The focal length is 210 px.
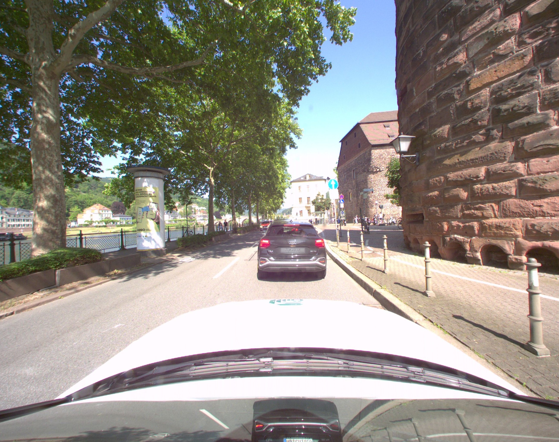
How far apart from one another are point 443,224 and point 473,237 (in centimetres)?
74

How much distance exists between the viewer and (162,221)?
34.6 ft

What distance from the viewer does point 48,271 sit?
202 inches

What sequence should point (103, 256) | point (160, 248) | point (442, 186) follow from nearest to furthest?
point (442, 186), point (103, 256), point (160, 248)

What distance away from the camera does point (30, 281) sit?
15.7 ft

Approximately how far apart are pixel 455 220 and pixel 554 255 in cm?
174

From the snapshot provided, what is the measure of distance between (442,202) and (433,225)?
2.32ft

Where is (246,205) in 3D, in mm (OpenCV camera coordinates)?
(-8775, -3265, 49143)

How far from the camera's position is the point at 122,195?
19.4 meters

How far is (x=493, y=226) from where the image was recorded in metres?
4.79

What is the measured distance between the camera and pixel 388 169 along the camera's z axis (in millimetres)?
19823

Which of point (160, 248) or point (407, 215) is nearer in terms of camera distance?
point (407, 215)

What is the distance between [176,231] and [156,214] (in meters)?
9.78

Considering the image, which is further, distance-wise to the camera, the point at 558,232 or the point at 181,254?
the point at 181,254

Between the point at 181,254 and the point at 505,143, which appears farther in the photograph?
the point at 181,254

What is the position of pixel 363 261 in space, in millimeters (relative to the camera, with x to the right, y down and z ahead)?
(2430, 1247, 6316)

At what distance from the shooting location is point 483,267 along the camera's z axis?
4903 millimetres

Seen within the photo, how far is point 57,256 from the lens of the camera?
17.8 feet

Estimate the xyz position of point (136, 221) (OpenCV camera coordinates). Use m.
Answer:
(-7.11, 0.09, 10.12)

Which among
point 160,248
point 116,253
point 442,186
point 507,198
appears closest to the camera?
point 507,198

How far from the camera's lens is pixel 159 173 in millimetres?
10792

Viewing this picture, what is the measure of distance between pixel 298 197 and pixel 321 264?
64731 mm

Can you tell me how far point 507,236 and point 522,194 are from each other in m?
0.90
